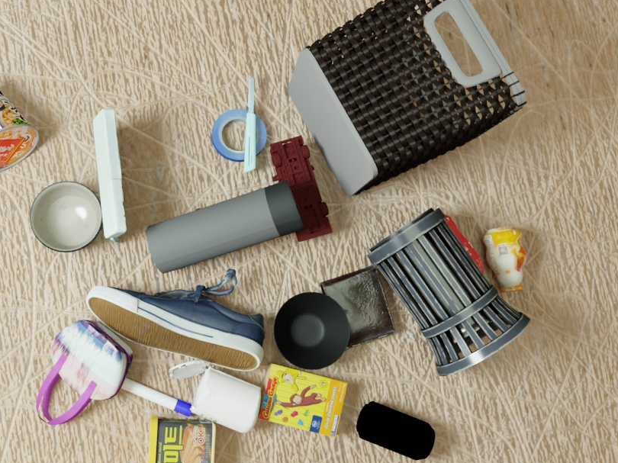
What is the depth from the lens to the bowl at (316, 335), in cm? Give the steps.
Opposite edges: (312, 292), (312, 369)
Actual size across the view ≈ 12.7 cm
Apparent size = 369 - 292 = 77 px
Focal length ≈ 700 px
Depth = focal length × actual size / apparent size = 700 × 12.7 / 77 = 115.5 cm
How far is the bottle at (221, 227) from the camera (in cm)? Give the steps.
Opposite edges: (200, 230), (245, 230)
Actual size across the view ≈ 7.6 cm
Apparent size = 245 - 200 = 45 px
Depth = focal length × actual size / apparent size = 700 × 7.6 / 45 = 118.2 cm
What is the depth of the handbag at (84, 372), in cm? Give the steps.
Opposite edges: (89, 320), (58, 424)
Actual size across the view ≈ 17.3 cm
Apparent size = √((89 - 58)² + (424 - 320)²) = 109 px
Depth = focal length × actual size / apparent size = 700 × 17.3 / 109 = 111.1 cm
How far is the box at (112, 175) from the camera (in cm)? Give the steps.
Opposite edges: (103, 108), (115, 240)
Actual size across the view ≈ 21.1 cm
Apparent size = √((115 - 103)² + (240 - 108)²) = 133 px
Depth = focal length × actual size / apparent size = 700 × 21.1 / 133 = 111.1 cm
